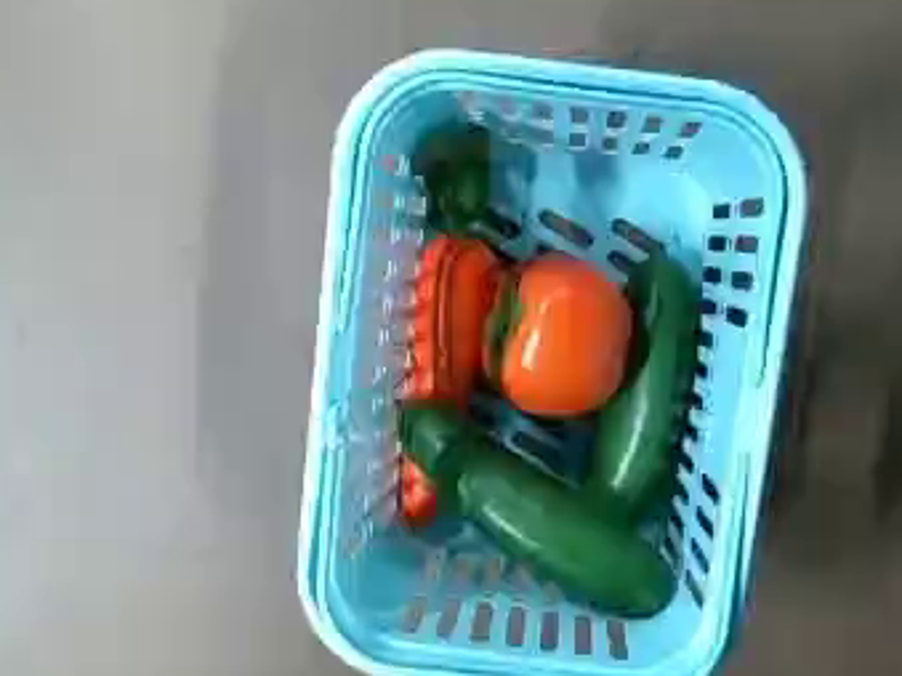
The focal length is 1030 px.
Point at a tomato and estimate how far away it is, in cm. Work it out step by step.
Pixel: (560, 341)
Edge pixels: (554, 416), (585, 262)
Apparent size = √((585 - 554)² + (416 - 262)²) = 157 px
Real size ≈ 8.0 cm
Depth = focal length · real size / apparent size = 1030 · 8.0 / 157 = 52.5 cm
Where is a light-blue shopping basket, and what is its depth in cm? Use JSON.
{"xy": [570, 86], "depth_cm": 42.8}
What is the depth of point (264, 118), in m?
0.575
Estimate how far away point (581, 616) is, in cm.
52.7
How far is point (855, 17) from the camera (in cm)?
56.0
